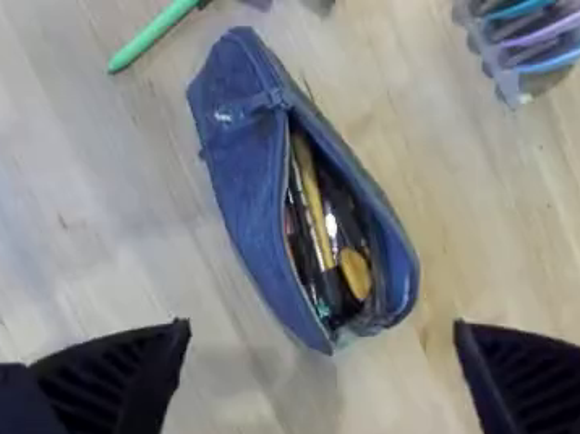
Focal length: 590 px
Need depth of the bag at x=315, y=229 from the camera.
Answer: 43.5 cm
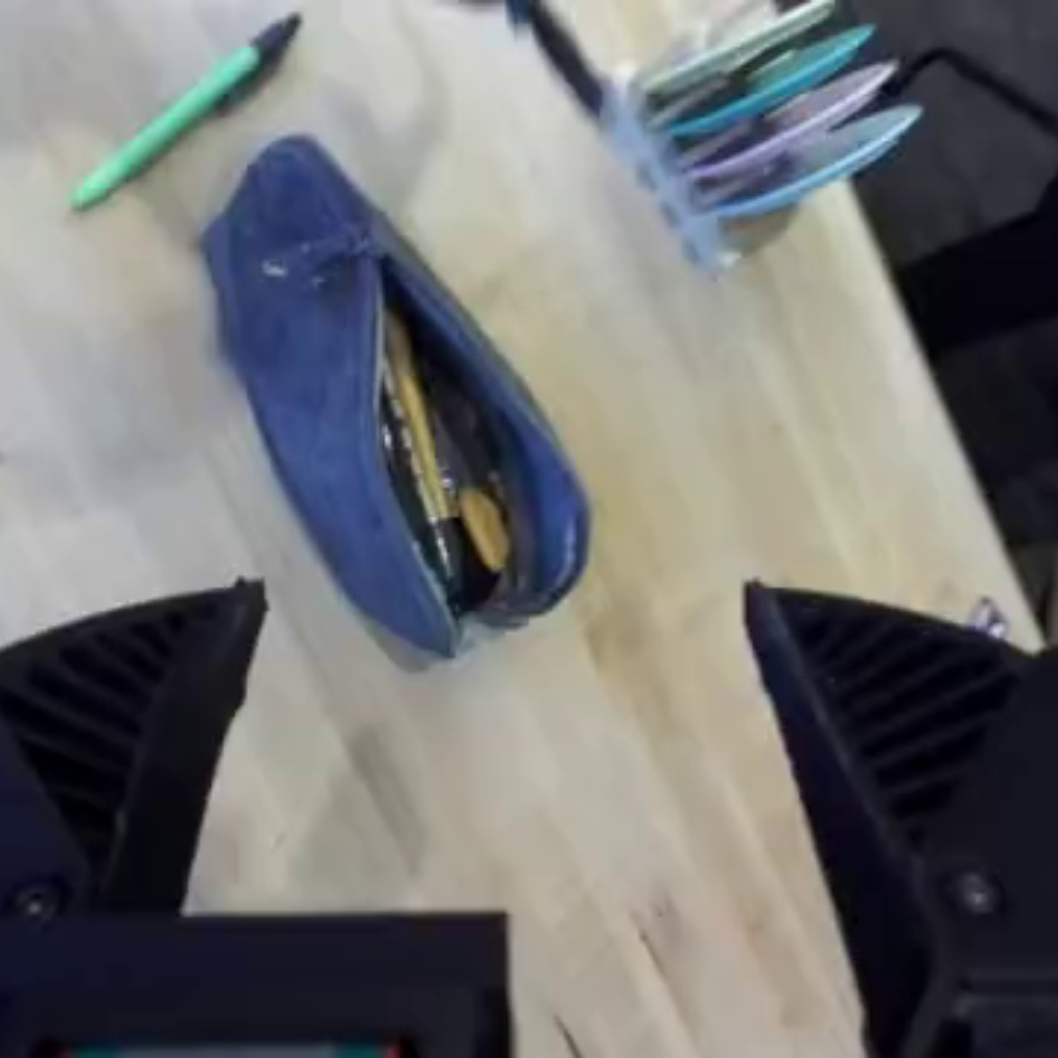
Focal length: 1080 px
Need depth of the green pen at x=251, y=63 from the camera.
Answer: 49.8 cm
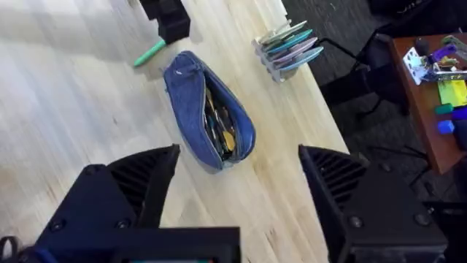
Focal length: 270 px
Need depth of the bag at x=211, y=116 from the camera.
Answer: 51.9 cm
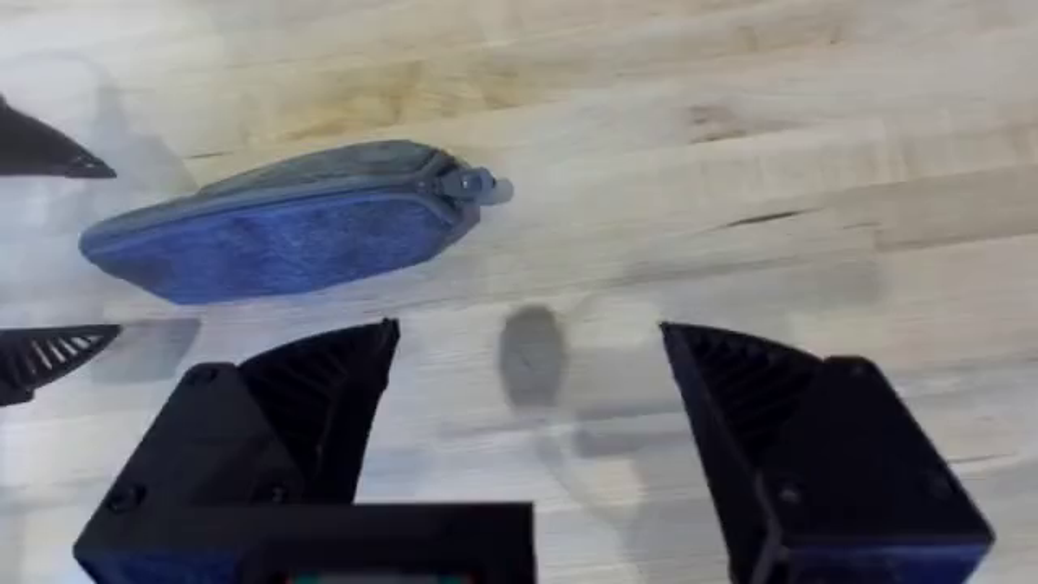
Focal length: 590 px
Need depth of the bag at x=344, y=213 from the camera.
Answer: 35.9 cm
